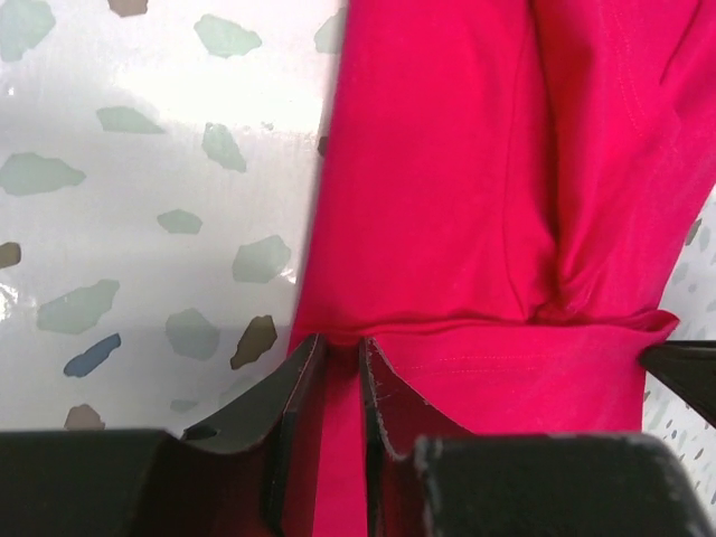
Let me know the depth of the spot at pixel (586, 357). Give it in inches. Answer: 9.1 inches
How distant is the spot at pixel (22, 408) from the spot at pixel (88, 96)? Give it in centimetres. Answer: 8.4 centimetres
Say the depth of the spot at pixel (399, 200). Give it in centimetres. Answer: 15.3 centimetres
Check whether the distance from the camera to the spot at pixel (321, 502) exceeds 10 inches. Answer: no
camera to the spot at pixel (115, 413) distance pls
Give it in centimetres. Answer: 12.8 centimetres
